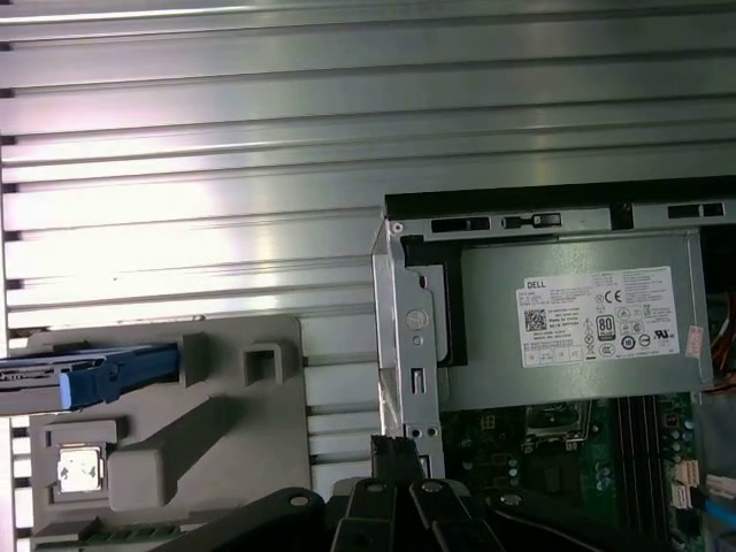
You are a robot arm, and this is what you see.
A grasp on the grey power supply at (x=575, y=316) requires a jaw opening of about 0.077 m.
The longest side of the grey power supply at (x=575, y=316) is approximately 0.117 m.
The photo places the grey power supply at (x=575, y=316) at a depth of 0.218 m.
Seen from the camera, the grey fixture at (x=173, y=460) lies at a depth of 0.240 m.
